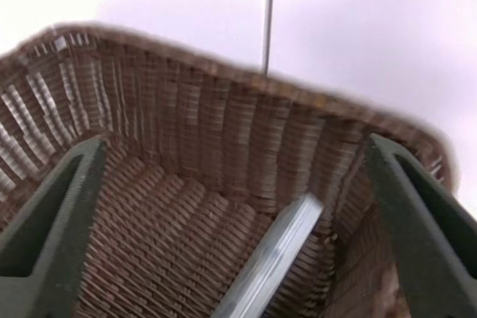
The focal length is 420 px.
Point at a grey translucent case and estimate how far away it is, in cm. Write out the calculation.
Position in the image: (254, 293)
Edge pixels: (236, 278), (270, 300)
Apparent span = sqrt((270 - 236)^2 + (300 - 278)^2) = 40 px
Real span: about 2.4 cm
Distance from the camera = focal length * real span / apparent span = 420 * 2.4 / 40 = 25.2 cm
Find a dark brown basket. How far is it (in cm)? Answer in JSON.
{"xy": [168, 99], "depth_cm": 31.4}
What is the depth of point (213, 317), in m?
0.234
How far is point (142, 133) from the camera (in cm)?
35.0
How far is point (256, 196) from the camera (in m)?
0.310
